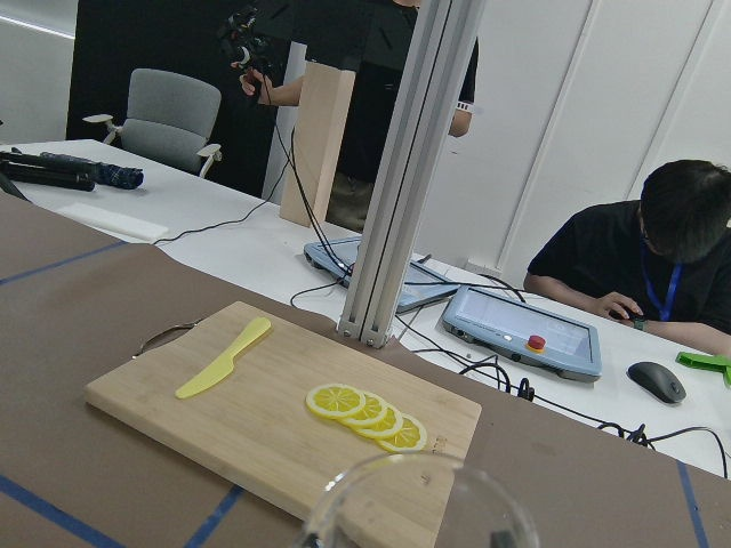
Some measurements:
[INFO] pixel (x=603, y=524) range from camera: 493 millimeters.
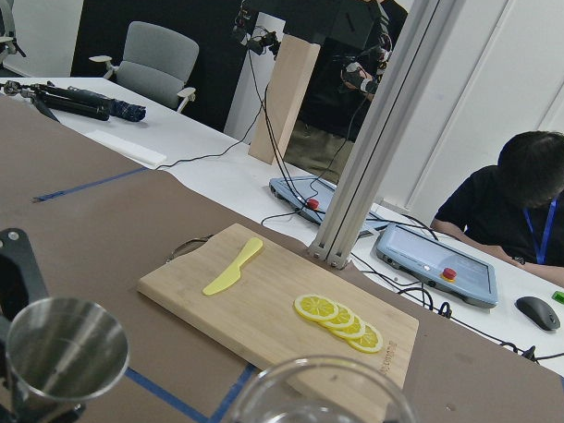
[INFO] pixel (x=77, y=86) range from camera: 1478 millimeters.
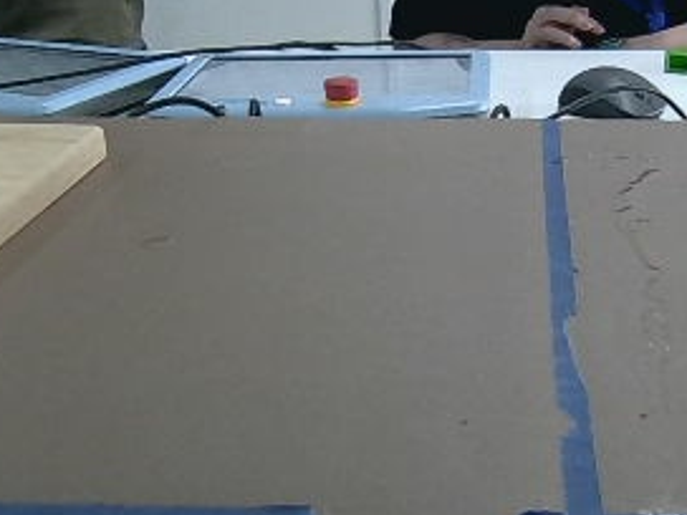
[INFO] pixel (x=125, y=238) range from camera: 513 millimeters.
